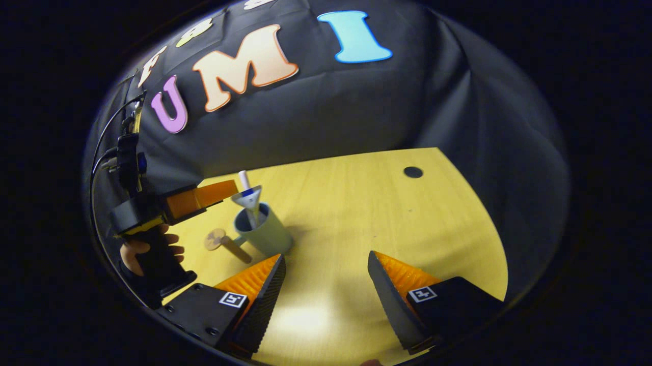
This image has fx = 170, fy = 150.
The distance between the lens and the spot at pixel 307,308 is 17 cm.
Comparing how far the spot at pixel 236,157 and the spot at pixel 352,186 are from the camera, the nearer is the spot at pixel 352,186.
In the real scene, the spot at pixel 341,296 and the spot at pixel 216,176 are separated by 75 cm, point to point.
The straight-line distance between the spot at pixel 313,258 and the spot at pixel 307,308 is 10 cm.
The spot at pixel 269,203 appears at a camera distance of 41 cm.
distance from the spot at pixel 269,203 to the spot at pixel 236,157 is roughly 32 cm
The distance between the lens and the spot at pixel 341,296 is 19 cm.
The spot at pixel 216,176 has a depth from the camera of 64 cm.
